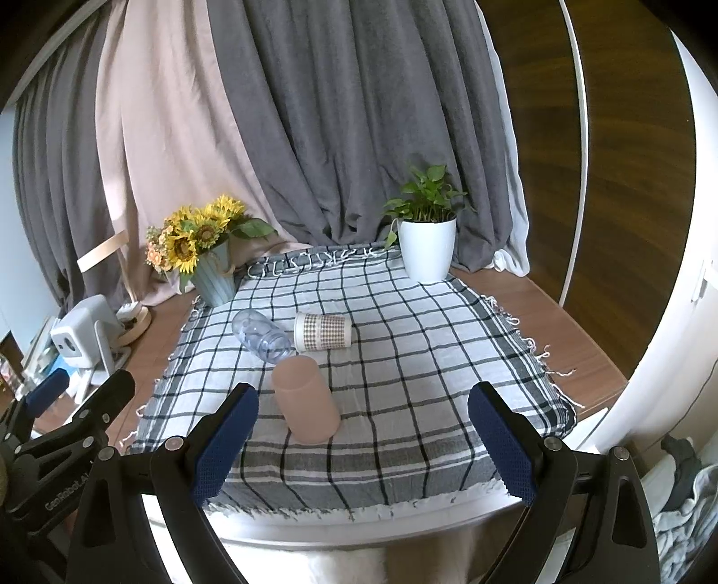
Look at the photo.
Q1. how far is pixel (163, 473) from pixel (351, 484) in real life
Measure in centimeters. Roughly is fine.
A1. 30cm

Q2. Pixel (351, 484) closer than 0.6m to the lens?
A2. yes

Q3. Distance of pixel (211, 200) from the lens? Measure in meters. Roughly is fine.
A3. 0.66m

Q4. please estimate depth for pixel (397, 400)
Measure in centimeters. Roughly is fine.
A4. 39cm

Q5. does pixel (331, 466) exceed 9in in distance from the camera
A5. yes

